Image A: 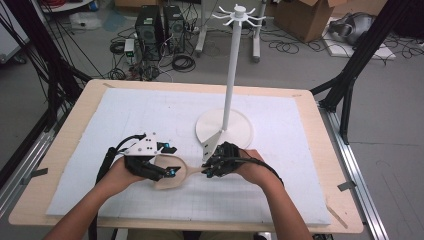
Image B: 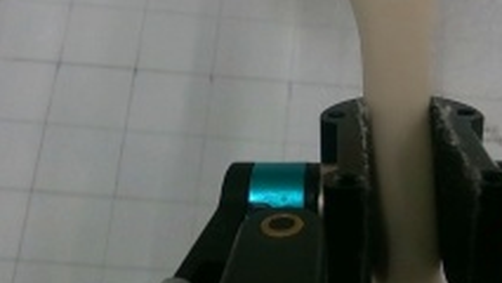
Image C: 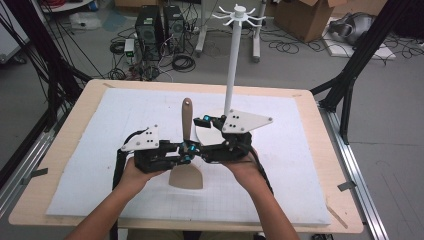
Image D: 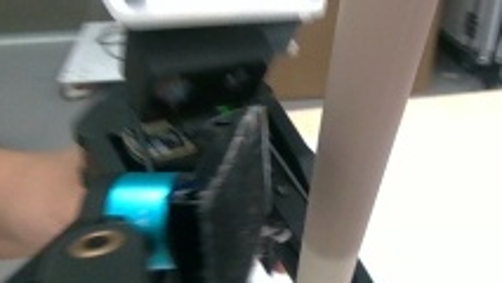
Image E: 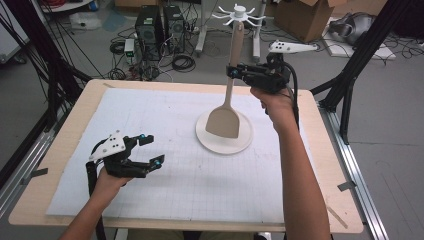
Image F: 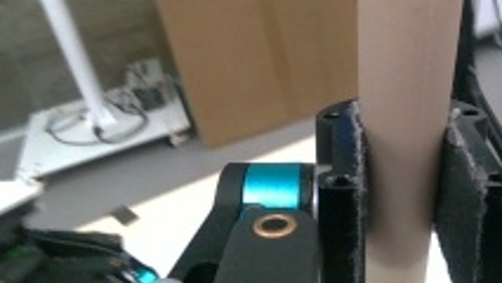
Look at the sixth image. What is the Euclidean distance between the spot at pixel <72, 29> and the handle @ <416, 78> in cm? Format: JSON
{"estimate_cm": 218.4}
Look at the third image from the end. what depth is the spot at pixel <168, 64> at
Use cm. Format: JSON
{"estimate_cm": 16.8}
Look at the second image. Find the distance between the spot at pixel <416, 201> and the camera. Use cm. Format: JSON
{"estimate_cm": 8.2}
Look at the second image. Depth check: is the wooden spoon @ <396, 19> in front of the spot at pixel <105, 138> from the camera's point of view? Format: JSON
{"estimate": true}
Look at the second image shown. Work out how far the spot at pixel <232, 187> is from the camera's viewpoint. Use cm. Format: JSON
{"estimate_cm": 7.7}
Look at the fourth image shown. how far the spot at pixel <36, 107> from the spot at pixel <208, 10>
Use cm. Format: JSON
{"estimate_cm": 195.3}
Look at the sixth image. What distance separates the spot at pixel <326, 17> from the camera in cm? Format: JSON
{"estimate_cm": 197.9}
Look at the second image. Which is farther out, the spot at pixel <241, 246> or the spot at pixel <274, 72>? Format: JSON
{"estimate": "spot at pixel <274, 72>"}
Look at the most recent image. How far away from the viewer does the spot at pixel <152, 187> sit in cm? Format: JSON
{"estimate_cm": 199.9}
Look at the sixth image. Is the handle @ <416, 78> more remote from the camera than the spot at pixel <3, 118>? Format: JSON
{"estimate": false}
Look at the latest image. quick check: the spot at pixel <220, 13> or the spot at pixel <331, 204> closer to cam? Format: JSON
{"estimate": "spot at pixel <331, 204>"}
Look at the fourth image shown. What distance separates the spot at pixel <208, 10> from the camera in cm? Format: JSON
{"estimate_cm": 16.5}
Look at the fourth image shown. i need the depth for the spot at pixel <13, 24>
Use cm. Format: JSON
{"estimate_cm": 240.2}
